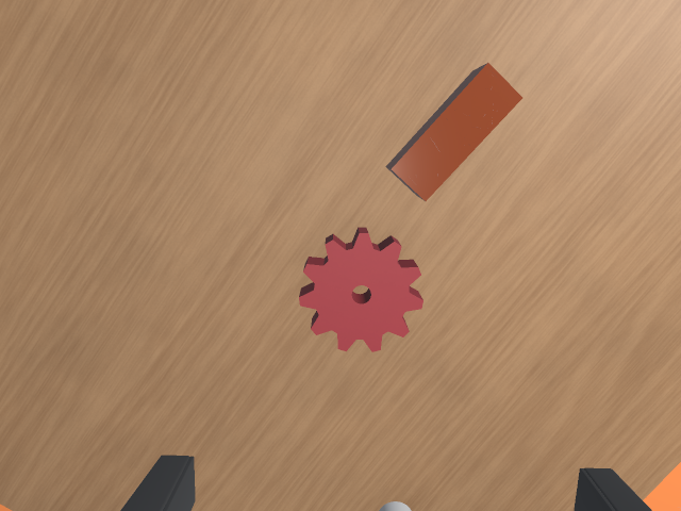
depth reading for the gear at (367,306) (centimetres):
20.9
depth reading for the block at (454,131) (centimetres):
18.7
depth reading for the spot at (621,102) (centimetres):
20.5
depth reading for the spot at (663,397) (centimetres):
23.5
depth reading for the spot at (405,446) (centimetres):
23.9
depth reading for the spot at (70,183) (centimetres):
21.0
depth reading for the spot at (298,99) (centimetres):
20.4
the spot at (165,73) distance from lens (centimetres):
20.1
